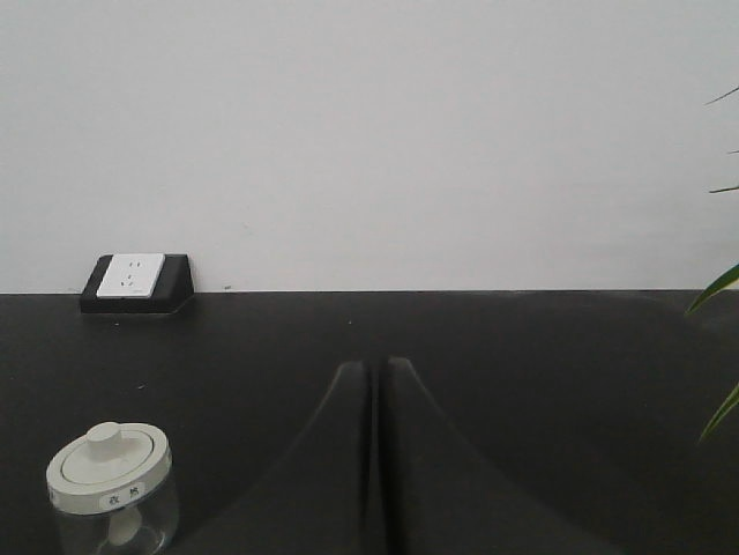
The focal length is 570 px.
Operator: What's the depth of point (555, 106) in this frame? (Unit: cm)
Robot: 82.0cm
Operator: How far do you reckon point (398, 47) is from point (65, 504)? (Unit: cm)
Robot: 67.1cm
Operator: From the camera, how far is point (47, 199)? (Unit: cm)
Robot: 93.5cm
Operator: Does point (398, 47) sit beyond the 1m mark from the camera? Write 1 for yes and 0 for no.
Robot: 0
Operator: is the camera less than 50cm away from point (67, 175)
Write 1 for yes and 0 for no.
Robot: 0
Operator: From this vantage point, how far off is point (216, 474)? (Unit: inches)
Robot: 20.4in
